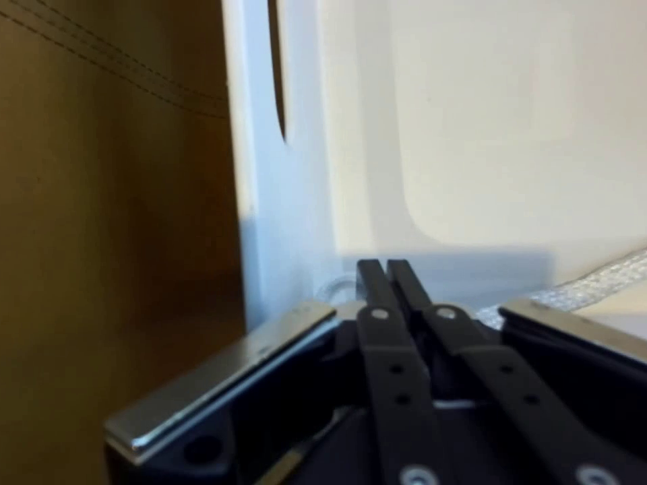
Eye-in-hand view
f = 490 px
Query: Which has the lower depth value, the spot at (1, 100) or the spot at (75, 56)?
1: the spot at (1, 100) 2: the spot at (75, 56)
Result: 1
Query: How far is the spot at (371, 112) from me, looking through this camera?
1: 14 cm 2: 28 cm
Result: 2
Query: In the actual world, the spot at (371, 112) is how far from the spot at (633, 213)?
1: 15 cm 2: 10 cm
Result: 1
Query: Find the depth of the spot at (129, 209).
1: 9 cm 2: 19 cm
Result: 2
